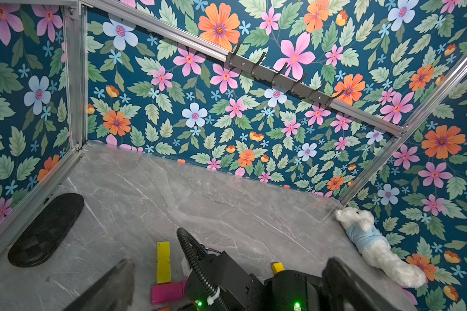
| the yellow block located at 164,258 left-right relation to gripper | left |
| lens-to-yellow block located at 164,258 distance (centimeters) | 44.8 |
